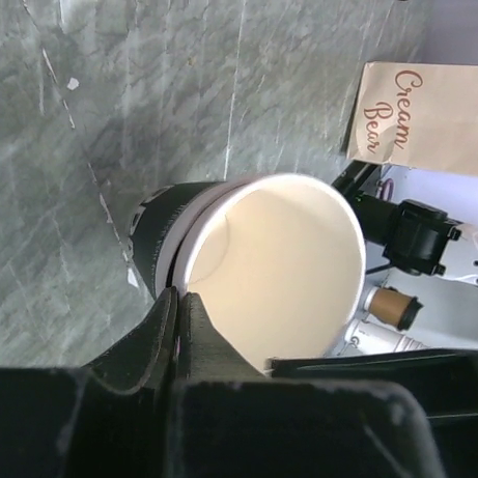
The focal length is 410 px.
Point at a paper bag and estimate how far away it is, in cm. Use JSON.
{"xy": [460, 119], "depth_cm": 42.3}
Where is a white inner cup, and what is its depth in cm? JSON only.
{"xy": [271, 258], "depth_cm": 21.1}
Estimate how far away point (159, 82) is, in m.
0.250
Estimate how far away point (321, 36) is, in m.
0.375
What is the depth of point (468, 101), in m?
0.415
